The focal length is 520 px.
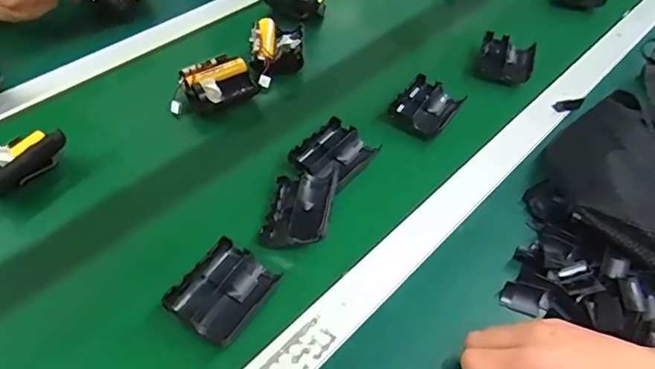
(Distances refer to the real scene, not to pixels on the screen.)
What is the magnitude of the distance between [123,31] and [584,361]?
68.4cm

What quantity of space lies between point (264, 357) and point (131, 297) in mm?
161

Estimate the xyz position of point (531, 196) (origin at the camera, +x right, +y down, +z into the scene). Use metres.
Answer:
(0.208, 0.012, 0.529)

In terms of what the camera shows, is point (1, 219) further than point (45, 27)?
No

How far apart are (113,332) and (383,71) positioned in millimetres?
769

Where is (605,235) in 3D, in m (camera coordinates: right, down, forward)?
(0.250, 0.046, 0.468)

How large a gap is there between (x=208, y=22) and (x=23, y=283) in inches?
16.49

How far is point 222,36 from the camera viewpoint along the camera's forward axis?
76.4 cm

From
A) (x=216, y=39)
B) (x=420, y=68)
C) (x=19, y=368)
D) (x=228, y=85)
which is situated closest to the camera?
(x=19, y=368)

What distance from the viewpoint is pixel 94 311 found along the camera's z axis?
48.3 cm

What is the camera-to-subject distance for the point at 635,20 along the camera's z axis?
776 mm

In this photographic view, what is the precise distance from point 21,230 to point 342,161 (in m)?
0.314

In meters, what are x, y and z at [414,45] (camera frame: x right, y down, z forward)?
(0.172, -0.273, 1.025)

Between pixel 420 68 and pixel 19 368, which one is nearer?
pixel 19 368

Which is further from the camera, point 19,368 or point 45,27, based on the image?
point 45,27

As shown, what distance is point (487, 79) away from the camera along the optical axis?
658 millimetres

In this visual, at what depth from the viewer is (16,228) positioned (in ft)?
1.597

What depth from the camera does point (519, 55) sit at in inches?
27.46

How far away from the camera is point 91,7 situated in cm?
69.9

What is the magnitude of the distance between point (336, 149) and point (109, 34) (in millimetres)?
404

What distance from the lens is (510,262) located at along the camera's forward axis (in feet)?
1.612

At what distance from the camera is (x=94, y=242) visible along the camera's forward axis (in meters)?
0.493

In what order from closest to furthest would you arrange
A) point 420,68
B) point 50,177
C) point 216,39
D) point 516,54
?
point 50,177 < point 516,54 < point 216,39 < point 420,68
